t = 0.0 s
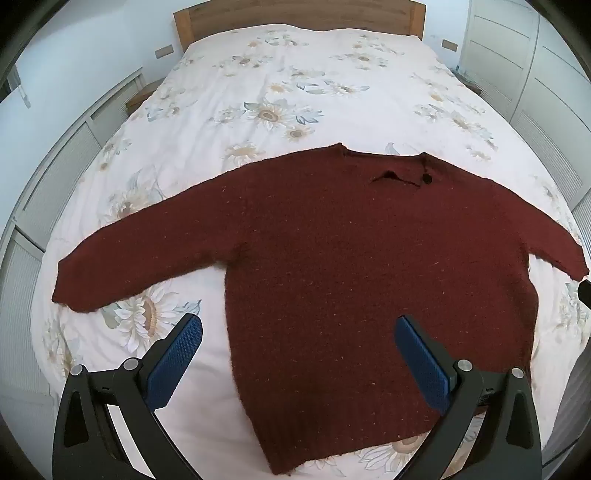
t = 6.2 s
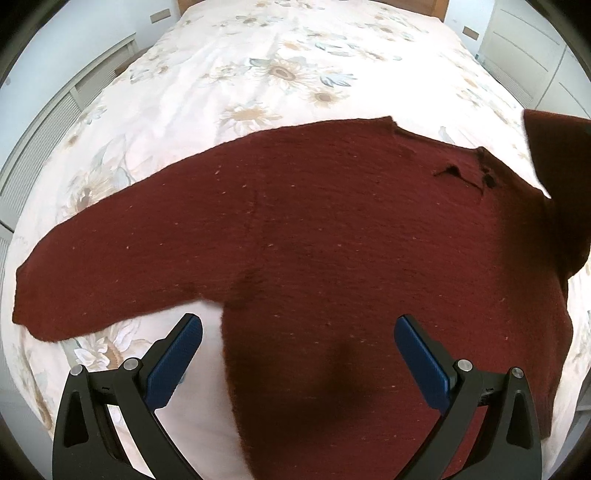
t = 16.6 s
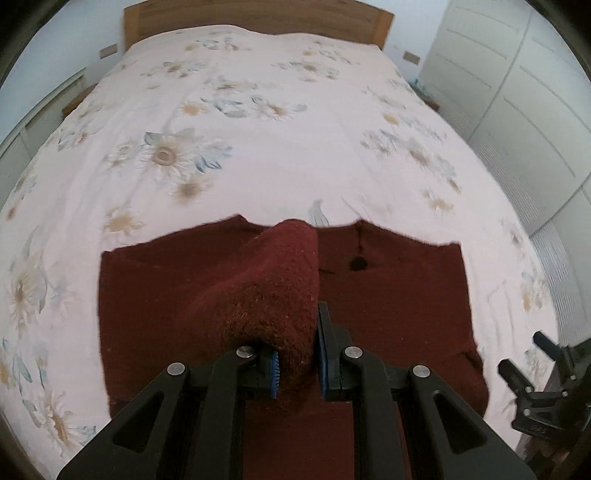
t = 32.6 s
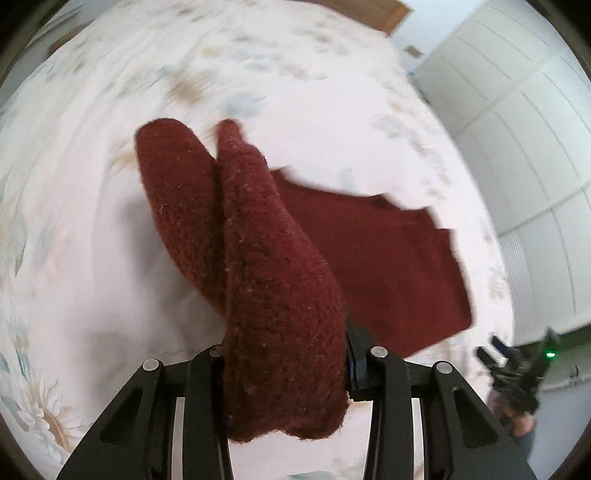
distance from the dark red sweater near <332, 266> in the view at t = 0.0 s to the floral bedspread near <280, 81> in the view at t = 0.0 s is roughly 66.4cm
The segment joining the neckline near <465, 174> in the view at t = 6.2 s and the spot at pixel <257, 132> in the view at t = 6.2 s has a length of 25.9cm.
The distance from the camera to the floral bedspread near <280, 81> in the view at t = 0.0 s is 59.3cm.
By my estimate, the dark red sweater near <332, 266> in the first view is 27.0cm from the camera.
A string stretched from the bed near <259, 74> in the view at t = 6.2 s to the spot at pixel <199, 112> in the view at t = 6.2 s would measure 14.0cm.
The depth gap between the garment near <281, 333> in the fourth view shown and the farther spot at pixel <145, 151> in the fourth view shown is 4.2cm.
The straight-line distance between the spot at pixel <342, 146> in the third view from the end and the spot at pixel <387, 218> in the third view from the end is 9.1cm.
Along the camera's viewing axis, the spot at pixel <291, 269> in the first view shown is 27.2cm out.
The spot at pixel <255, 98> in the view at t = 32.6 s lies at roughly 32.9cm from the camera.
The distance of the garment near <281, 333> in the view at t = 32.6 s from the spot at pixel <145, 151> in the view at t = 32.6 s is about 13.3cm.
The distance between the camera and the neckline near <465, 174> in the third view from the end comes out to 21.5cm.
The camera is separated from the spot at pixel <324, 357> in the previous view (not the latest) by 7.7cm.
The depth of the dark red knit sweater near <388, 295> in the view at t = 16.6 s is 27.0cm.
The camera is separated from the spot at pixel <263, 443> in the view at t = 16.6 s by 16.4cm.
